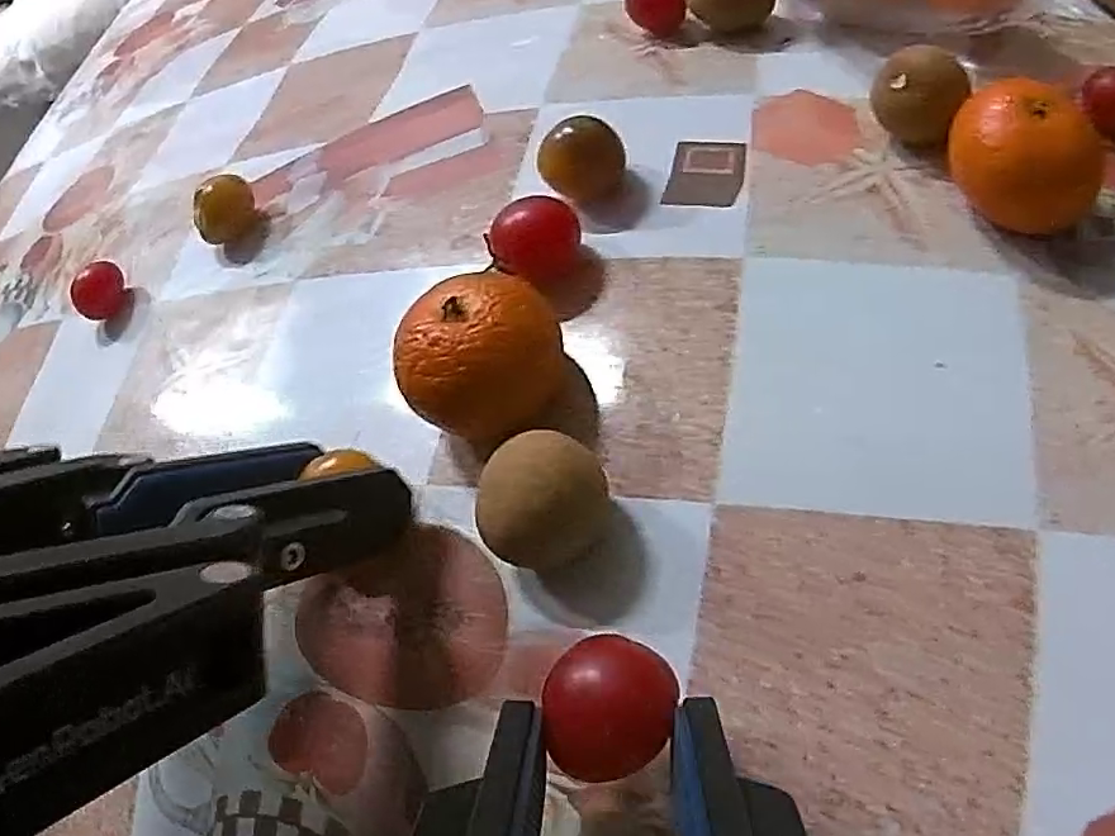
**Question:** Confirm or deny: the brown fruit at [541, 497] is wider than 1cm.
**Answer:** Yes.

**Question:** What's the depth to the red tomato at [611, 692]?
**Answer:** 11.6cm.

